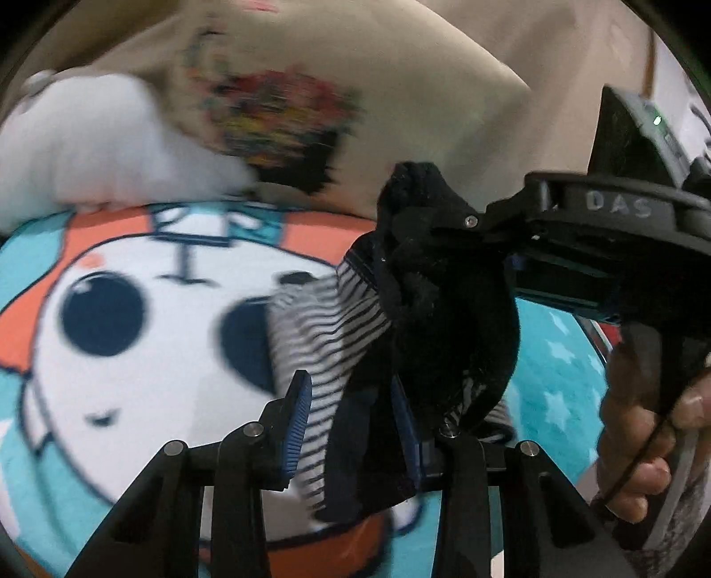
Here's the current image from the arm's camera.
- far object the spot at pixel column 535, row 361 vs the spot at pixel column 266, row 487: the spot at pixel column 535, row 361
- beige floral cushion (x, y): column 284, row 116
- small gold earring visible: no
